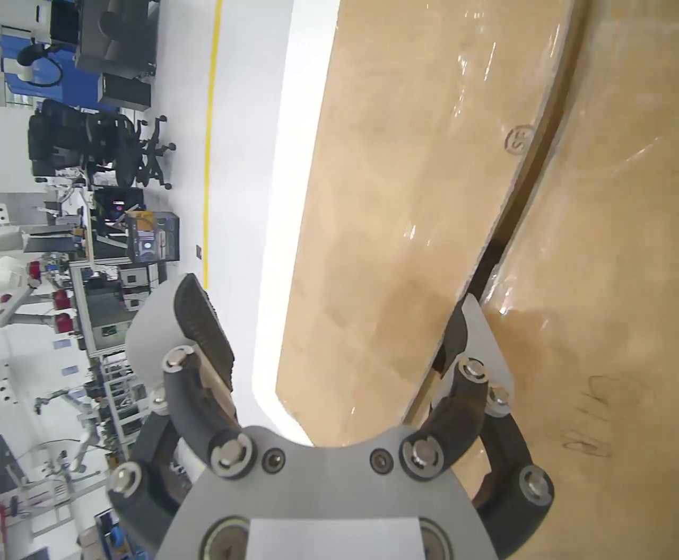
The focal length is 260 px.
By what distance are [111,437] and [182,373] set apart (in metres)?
5.218

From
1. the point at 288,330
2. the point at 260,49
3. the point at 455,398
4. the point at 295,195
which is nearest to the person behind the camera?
the point at 455,398

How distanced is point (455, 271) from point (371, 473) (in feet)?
0.267

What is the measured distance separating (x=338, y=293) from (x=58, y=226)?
365.3cm

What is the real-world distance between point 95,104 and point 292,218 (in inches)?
168.39

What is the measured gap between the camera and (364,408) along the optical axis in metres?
0.163

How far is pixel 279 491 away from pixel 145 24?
385.1 cm

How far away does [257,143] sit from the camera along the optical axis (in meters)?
1.478

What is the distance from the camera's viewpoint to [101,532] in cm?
325.5

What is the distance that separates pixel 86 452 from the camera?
3.359m

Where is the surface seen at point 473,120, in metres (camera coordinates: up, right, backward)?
(0.065, 0.057, -0.098)

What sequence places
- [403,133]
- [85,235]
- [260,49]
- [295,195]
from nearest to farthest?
[403,133]
[295,195]
[260,49]
[85,235]

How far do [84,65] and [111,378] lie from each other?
429.4cm

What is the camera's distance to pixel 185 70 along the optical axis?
195.3 centimetres

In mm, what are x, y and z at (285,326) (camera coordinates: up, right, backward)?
(-37, -38, -212)

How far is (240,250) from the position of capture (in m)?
1.766

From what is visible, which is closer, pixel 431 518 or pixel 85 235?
pixel 431 518

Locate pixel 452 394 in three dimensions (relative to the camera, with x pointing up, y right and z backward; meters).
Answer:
(-0.034, 0.037, -0.077)

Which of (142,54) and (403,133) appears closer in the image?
(403,133)

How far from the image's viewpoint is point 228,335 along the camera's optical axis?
6.824 ft

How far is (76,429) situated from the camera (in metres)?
4.017

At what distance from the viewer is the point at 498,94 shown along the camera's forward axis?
0.297ft

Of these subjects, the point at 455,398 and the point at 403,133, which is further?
the point at 403,133
